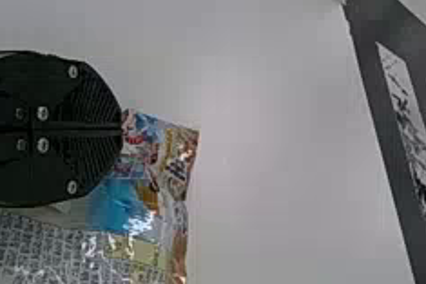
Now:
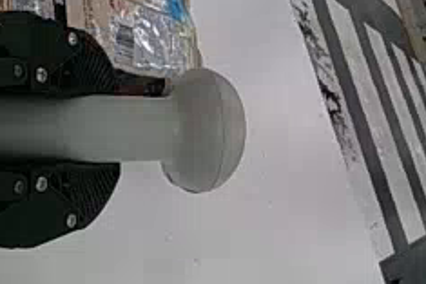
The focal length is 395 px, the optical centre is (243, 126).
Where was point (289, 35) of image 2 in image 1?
[362, 165]
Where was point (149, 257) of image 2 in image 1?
out of view
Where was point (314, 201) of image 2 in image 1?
out of view
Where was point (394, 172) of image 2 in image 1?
out of view
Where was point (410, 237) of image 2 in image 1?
out of view
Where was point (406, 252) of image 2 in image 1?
out of view
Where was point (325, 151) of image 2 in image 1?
out of view
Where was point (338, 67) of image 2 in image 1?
out of view
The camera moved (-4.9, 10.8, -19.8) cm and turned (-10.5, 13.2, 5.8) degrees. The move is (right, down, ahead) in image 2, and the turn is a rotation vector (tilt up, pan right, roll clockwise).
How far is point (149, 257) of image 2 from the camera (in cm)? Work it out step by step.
Same point in image 1: out of view, so can't triangulate
Depth by eye ≈ 31.3 cm
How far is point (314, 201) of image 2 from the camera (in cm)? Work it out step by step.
Same point in image 1: out of view, so can't triangulate
Depth by eye ≈ 54.0 cm
